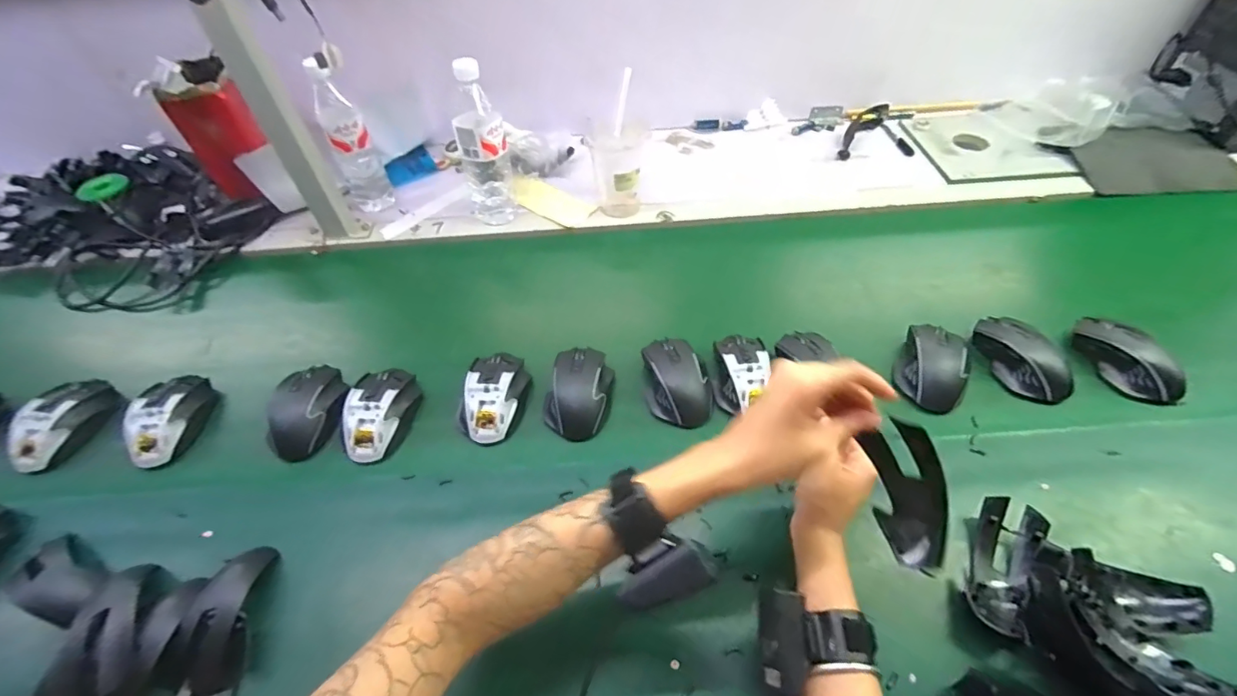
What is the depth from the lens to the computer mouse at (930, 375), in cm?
60.8
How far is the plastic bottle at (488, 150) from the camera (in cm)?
79.5
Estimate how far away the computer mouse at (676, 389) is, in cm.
61.3
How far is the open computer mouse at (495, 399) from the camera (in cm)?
61.7
